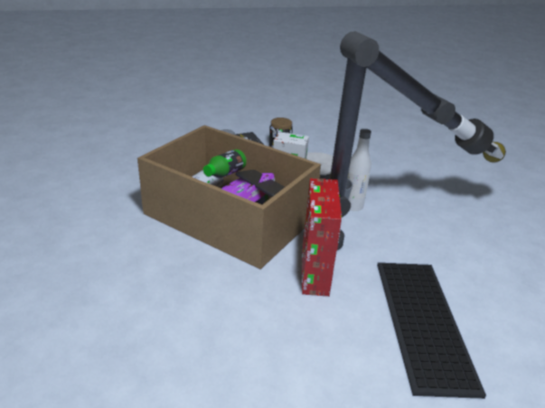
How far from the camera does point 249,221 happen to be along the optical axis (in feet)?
3.564

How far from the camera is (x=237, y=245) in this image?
114.5 cm

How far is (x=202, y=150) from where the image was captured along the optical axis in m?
1.412

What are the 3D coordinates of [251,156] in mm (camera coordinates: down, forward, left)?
(-130, 1334, 57)

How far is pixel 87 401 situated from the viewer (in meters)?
0.827

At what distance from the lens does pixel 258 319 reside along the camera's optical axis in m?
1.004

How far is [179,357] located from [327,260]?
13.86 inches

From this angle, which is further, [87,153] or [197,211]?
[87,153]

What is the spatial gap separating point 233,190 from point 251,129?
2.086 feet

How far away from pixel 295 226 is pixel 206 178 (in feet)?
0.987

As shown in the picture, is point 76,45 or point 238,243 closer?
point 238,243

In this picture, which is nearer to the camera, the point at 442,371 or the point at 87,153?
the point at 442,371

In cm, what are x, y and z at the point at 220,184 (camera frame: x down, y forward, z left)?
(-5.6, 139.7, 15.0)

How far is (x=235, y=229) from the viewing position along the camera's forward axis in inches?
44.23

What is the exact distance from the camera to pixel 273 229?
1121 millimetres

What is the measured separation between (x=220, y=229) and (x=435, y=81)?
1648mm

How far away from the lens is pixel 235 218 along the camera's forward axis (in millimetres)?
1107
